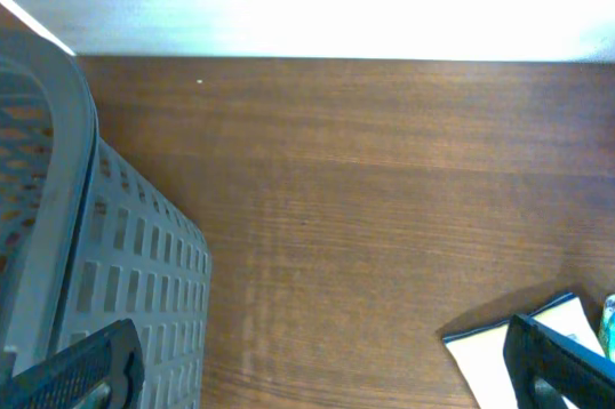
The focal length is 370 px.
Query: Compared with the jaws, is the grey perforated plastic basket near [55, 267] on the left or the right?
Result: Left
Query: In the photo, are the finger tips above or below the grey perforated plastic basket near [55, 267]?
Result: Below
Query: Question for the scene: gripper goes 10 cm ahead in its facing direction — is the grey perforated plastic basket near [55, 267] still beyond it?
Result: No
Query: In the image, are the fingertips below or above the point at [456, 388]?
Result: Above
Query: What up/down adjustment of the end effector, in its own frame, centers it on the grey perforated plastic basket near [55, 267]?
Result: Down: 2.1 cm
